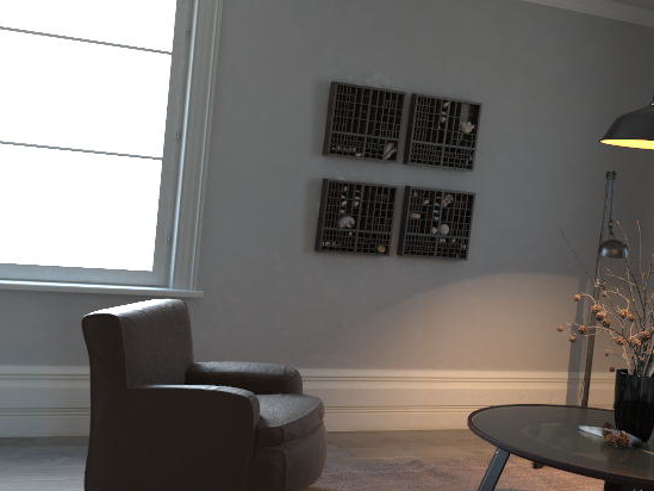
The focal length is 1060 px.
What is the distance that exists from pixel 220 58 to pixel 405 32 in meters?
1.18

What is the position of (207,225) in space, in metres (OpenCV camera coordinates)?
(-0.64, -0.11, 5.67)

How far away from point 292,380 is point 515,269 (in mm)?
2384

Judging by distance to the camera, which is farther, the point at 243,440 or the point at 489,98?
the point at 489,98

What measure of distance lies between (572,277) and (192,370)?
304cm

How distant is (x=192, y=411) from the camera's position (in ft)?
13.6

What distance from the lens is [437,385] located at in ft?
21.1

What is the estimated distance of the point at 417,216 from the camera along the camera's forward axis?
6202mm

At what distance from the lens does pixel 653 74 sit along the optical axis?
23.2 ft

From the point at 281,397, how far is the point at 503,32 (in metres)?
2.97

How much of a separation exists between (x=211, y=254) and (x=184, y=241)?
18cm

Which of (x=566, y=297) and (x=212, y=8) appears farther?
(x=566, y=297)

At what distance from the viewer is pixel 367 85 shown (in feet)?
19.9

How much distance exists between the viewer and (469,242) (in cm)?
649

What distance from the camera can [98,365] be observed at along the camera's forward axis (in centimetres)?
423

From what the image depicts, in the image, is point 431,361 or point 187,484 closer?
point 187,484

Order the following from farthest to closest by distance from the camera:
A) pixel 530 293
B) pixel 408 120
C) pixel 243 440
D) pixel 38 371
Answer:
1. pixel 530 293
2. pixel 408 120
3. pixel 38 371
4. pixel 243 440

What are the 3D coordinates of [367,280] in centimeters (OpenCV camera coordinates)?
(23, 20, 617)

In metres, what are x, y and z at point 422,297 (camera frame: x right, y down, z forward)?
(0.57, 0.31, 6.36)

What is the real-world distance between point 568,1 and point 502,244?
1578 mm

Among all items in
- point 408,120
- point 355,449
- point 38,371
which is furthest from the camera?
point 408,120

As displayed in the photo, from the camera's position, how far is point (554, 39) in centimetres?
667

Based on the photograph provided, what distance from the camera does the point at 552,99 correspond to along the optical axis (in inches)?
264
